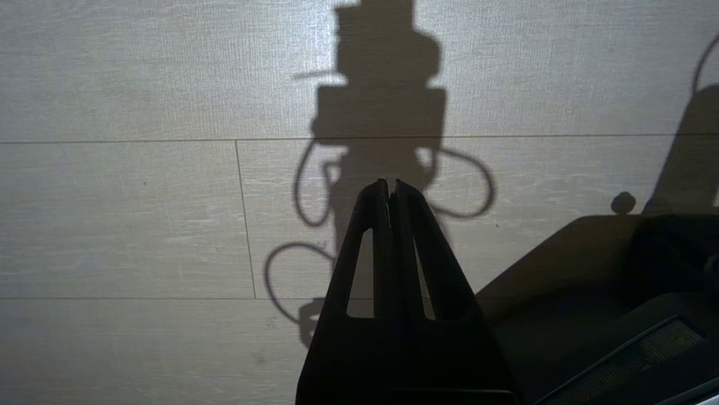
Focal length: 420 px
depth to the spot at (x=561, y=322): 17.6 in
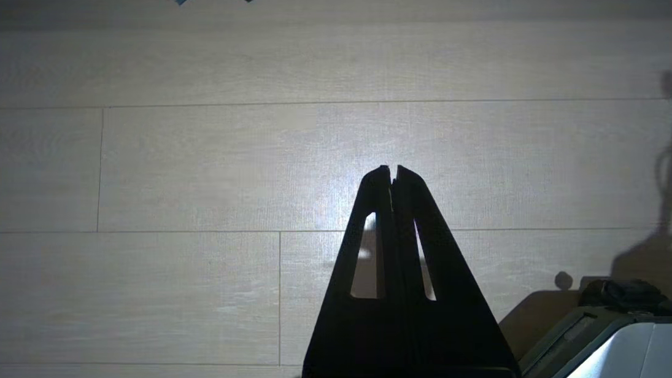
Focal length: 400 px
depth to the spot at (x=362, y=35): 24.6 in
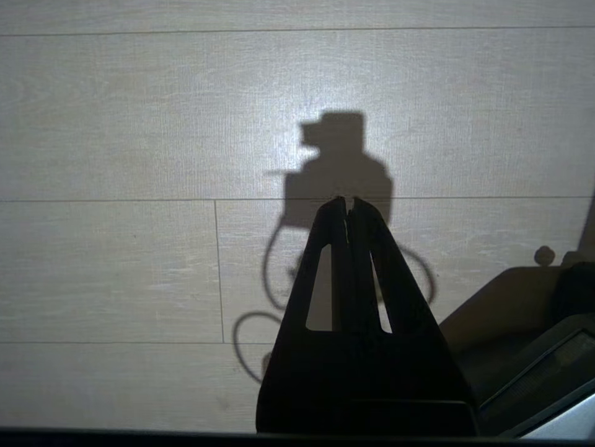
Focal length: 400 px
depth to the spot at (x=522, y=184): 19.2 in
